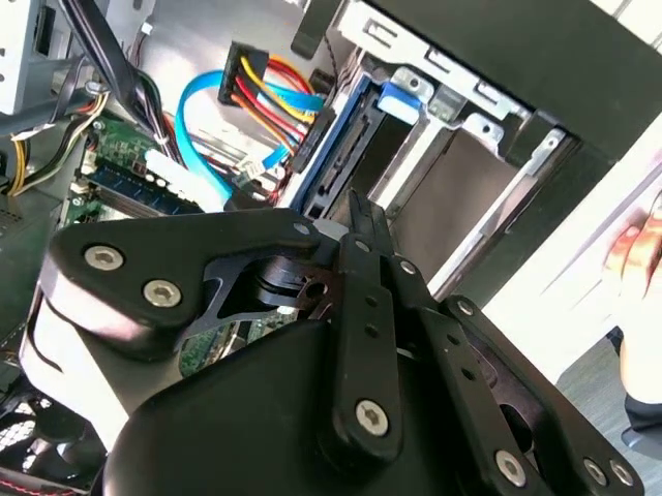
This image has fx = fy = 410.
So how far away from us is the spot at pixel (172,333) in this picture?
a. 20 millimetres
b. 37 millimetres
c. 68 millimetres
c
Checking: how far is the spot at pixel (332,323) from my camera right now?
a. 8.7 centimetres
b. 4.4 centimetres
a
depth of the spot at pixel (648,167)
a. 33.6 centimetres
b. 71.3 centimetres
a
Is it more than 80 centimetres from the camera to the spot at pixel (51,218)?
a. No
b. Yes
a
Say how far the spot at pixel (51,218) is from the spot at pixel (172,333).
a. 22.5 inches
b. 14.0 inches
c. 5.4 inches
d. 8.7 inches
b
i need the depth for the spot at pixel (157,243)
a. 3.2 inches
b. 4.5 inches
a
